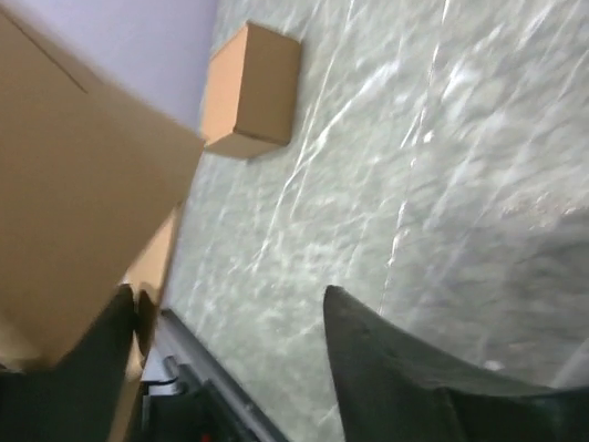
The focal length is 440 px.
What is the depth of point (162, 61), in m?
0.73
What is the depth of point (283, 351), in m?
0.40
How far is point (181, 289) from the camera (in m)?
0.70
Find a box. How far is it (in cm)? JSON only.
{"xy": [252, 75], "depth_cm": 42.1}
